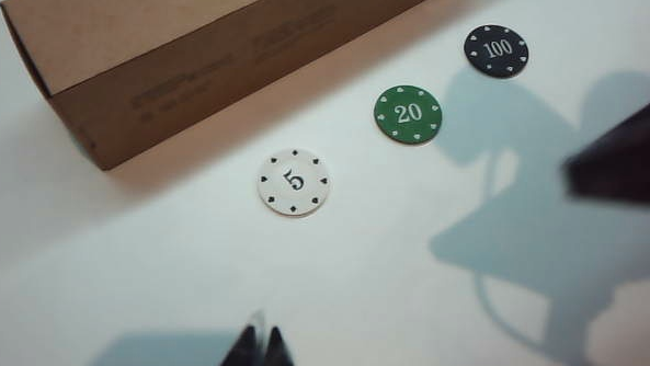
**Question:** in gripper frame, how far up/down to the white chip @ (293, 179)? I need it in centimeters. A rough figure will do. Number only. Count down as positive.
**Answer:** 6

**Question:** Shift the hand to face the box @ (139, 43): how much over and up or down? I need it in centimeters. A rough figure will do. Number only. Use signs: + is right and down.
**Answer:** [-7, -1]

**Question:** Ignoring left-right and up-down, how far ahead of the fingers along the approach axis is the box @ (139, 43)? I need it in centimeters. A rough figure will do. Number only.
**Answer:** 15

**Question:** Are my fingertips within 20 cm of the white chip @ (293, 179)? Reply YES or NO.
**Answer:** YES

